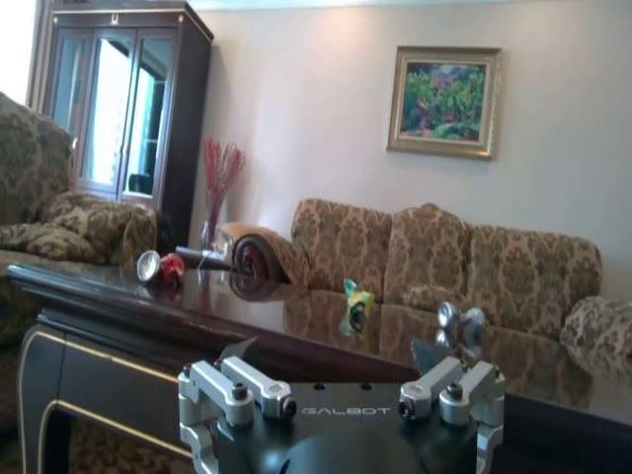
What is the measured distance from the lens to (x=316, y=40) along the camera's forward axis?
2.833 m

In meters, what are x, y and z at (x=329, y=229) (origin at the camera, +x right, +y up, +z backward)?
(0.070, 0.061, -2.378)

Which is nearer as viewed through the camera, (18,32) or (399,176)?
(399,176)

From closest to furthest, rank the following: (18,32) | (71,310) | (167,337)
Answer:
(167,337)
(71,310)
(18,32)

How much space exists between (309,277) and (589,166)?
2.063 meters

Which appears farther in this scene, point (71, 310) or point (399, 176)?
point (399, 176)

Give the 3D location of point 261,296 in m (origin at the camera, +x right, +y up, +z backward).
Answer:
(-0.160, -0.115, -0.876)

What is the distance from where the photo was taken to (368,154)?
2.659 metres

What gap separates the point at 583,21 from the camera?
2.321 m

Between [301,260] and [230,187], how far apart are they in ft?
3.342

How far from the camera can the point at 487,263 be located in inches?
81.58

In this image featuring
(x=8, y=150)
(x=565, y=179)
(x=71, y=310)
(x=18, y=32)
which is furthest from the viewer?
(x=18, y=32)

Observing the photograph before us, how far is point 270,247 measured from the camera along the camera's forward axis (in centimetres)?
186.3

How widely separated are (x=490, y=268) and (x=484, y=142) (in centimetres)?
79.3

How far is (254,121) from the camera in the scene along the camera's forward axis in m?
2.934

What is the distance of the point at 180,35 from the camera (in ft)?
8.927

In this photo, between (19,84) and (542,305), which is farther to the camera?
(19,84)

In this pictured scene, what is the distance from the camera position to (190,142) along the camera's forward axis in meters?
2.940

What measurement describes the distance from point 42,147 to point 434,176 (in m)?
2.457

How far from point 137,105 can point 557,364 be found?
3224 millimetres

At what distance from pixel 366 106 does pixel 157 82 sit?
72.33 inches

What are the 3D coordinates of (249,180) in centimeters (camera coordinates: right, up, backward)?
(-64.0, 41.0, -291.2)

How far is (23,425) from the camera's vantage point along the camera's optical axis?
0.666m
